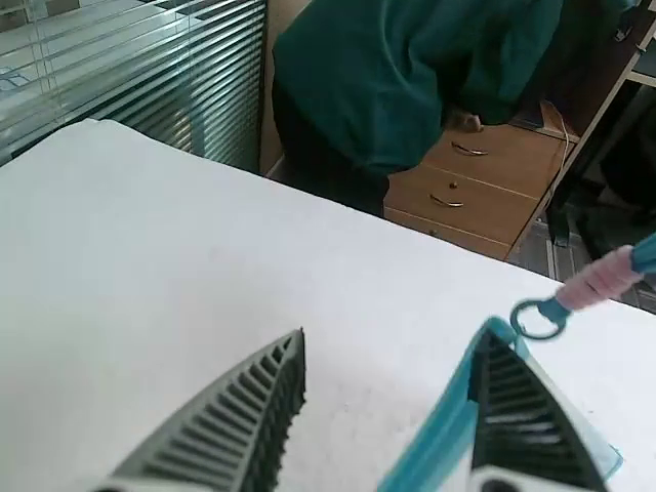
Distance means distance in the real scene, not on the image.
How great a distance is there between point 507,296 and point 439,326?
11.4 centimetres

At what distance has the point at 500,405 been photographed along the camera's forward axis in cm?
9.5

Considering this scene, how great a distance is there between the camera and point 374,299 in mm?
522

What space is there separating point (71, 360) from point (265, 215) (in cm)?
27.6

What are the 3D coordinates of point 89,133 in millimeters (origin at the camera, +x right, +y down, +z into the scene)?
(-336, -160, 653)

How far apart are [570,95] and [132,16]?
1147 millimetres

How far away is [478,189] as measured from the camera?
136.3cm

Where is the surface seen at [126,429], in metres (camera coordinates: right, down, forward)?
(-0.161, 0.145, 0.370)

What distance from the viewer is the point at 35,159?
1.949 ft

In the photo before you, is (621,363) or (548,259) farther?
(548,259)

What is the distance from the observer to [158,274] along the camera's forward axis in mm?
493

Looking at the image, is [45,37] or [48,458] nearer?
[48,458]

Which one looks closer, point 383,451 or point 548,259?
point 383,451

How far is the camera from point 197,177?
62.5 cm

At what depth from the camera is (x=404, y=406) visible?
43.0 centimetres

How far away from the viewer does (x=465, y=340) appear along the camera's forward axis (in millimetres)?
502

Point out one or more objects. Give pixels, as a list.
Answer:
- pull ring (538, 321)

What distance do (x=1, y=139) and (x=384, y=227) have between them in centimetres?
50.5
